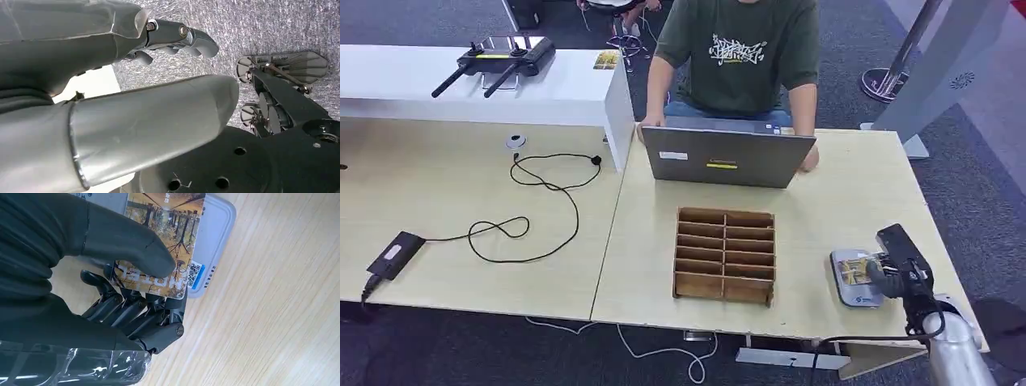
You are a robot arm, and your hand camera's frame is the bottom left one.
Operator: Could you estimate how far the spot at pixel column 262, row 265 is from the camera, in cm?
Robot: ~16.9 cm.
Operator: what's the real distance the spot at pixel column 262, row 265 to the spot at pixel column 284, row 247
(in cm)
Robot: ~2.6 cm.
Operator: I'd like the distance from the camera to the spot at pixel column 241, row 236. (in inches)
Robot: ~6.2 in.
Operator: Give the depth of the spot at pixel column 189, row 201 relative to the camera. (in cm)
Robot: ~11.7 cm.
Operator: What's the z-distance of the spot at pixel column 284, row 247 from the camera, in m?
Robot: ~0.166 m.
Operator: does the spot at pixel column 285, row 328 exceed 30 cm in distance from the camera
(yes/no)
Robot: No.
